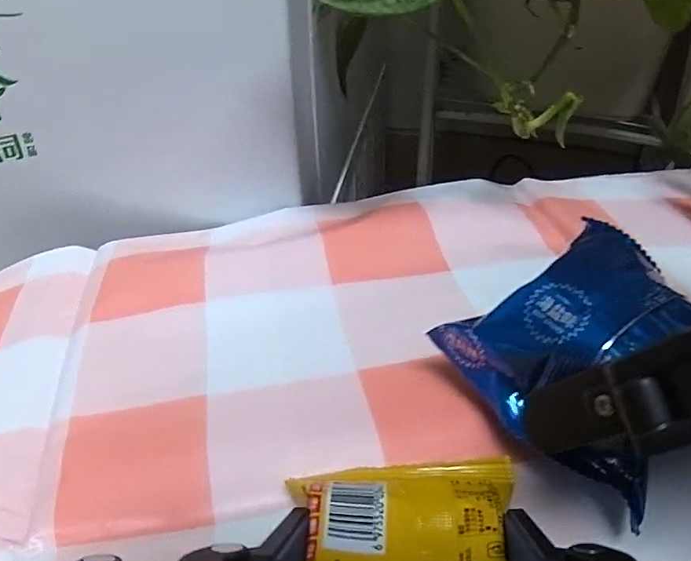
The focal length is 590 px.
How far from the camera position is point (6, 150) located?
12.05 inches

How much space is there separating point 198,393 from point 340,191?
0.731 ft

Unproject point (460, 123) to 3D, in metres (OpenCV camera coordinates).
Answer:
(0.109, -0.157, 0.556)

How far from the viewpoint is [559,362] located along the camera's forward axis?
15.5 cm

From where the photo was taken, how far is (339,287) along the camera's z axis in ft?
0.840

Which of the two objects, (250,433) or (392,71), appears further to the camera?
(392,71)

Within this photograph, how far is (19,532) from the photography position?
0.525ft

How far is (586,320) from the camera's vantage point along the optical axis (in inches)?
6.06

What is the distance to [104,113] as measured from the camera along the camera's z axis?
0.288m

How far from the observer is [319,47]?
0.308 metres

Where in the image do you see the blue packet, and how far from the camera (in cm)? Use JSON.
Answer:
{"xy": [565, 326], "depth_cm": 15.7}

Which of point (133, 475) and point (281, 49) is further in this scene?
point (281, 49)

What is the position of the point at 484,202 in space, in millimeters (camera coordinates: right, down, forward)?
(75, -44, 314)

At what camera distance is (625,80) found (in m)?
0.498

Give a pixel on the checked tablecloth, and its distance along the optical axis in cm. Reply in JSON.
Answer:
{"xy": [276, 326], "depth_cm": 23.6}

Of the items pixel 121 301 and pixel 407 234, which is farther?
pixel 407 234

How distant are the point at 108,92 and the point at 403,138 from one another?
0.346m

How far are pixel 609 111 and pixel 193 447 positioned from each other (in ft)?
1.674

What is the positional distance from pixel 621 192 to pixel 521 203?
7.5 centimetres
